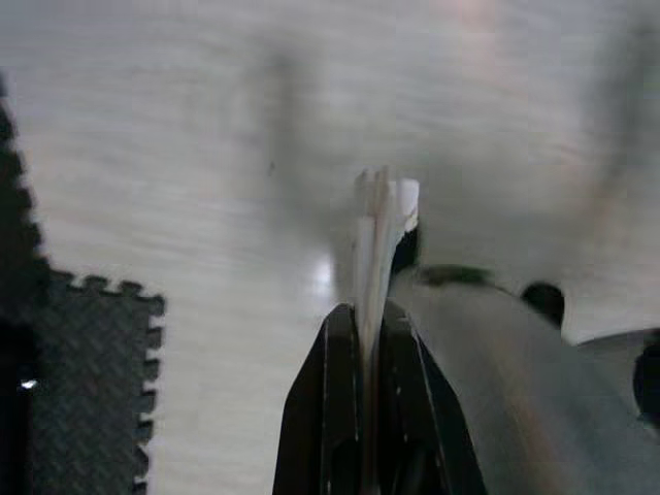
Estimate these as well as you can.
- The surface at (330, 227) vs the surface at (388, 258), which is nearer the lens?
- The surface at (388, 258)
- The surface at (336, 320) vs the surface at (48, 327), which is nearer the lens?
- The surface at (336, 320)
- Tell me the distance from the viewpoint to the black foam mat at (72, 393). (Unit: mm)
- 645 mm
- Quick check: how far is the black foam mat at (72, 393) from the surface at (330, 227), in mm?
- 476 mm
- need distance the surface at (336, 320) to the surface at (48, 327)
(Unit: mm)
- 691 mm
